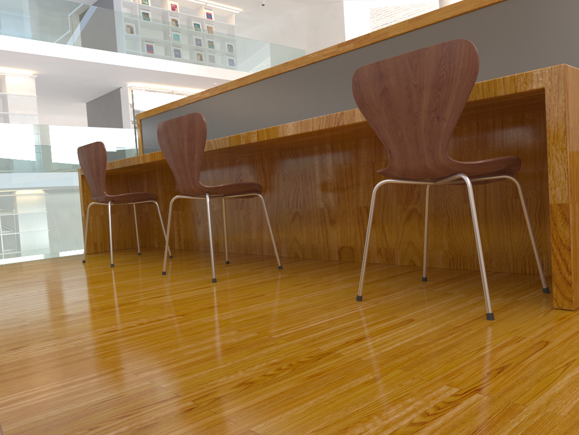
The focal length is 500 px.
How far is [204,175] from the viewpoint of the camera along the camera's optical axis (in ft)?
10.5

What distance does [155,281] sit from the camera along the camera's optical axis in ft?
7.01

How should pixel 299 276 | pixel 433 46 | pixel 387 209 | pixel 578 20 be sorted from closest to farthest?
pixel 433 46 → pixel 578 20 → pixel 299 276 → pixel 387 209

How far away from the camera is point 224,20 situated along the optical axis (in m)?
12.5

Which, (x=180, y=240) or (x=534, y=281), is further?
(x=180, y=240)

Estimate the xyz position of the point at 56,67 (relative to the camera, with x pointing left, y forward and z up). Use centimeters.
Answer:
(401, 863, 257)

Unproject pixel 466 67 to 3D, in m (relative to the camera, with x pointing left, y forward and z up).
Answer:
(-0.43, 1.22, 0.37)

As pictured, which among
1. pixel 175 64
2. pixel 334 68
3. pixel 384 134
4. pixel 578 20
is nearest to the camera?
pixel 384 134

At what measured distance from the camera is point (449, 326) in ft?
3.87

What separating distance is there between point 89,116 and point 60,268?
387 inches

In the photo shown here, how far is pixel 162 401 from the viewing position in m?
0.84

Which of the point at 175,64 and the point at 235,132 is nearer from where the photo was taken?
the point at 235,132

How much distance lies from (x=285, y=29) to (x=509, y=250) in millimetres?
11881

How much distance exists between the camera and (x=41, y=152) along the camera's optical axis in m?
3.38

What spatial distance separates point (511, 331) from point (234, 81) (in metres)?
2.27

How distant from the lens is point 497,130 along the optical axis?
180 centimetres

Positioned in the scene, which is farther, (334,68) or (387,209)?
(334,68)

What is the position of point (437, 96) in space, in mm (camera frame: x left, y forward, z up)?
(-379, 1281, 308)

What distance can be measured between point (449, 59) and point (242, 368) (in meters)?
0.88

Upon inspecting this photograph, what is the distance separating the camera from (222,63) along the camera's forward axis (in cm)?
1036

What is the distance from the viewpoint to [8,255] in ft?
10.6

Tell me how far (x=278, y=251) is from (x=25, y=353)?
1.65 metres

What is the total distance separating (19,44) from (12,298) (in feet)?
23.4
